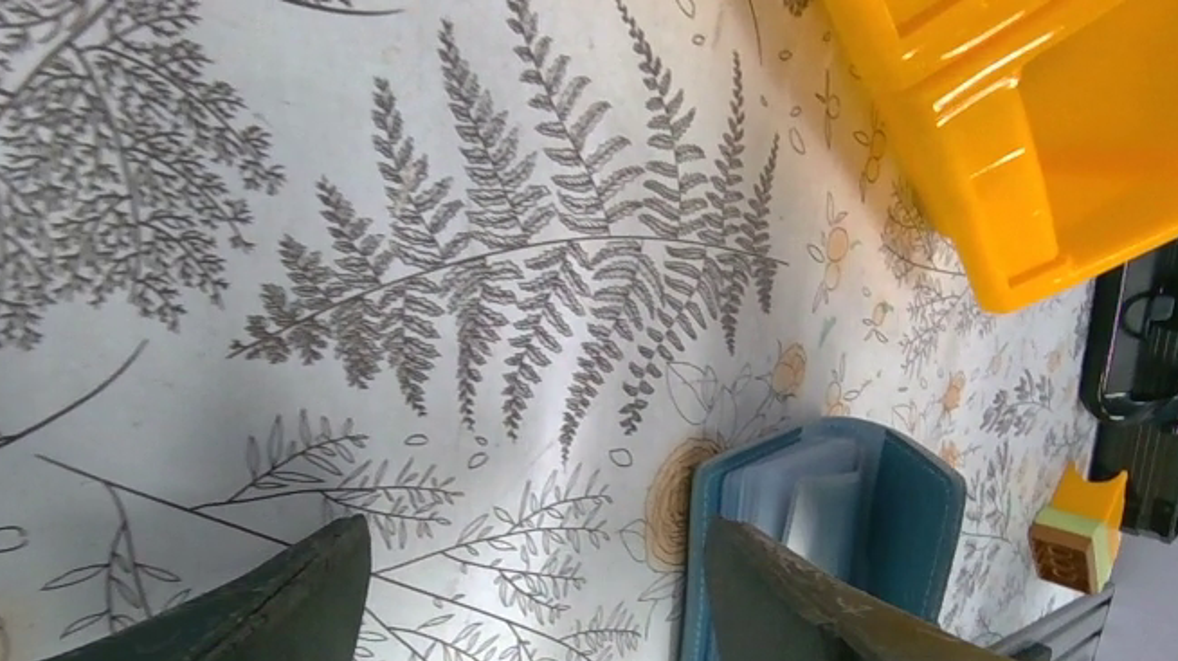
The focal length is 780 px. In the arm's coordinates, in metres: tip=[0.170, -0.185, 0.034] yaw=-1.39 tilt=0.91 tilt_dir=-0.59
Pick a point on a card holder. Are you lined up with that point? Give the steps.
Card holder: pixel (849, 494)
Where the gripper would land, going straight down: (460, 502)
Offset right in the image ≈ 0.133 m
Offset up in the image ≈ -0.023 m
Image right, in the arm's axes = (cos(yaw), sin(yaw)) = (cos(-1.39), sin(-1.39)) = (0.180, -0.984)
Image up, in the arm's axes = (-sin(yaw), cos(yaw)) = (0.984, 0.180)
Move = offset right × image right + offset up × image up = 0.133 × (0.180, -0.984) + (-0.023) × (0.984, 0.180) = (0.001, -0.135) m
New position = tip + move = (0.170, -0.185) + (0.001, -0.135) = (0.171, -0.320) m
Length of the move = √(0.001² + (-0.135)²) = 0.135 m
Lined up (within 0.02 m)? 0.135 ≥ 0.02, so no
